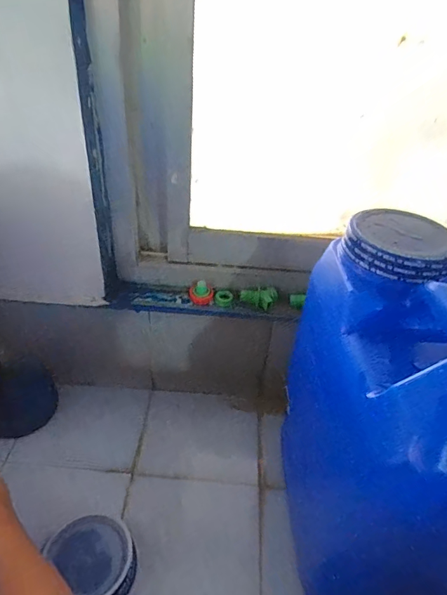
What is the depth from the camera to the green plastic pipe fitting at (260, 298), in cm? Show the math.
Opposite edges: (239, 299), (278, 297)
True span across the line of sight ≈ 6.5 cm
Span in pixels = √((278 - 239)² + (299 - 297)²) = 39 px
Focal length ≈ 420 px
Depth = focal length · true span / span in pixels = 420 · 6.5 / 39 = 70.0 cm
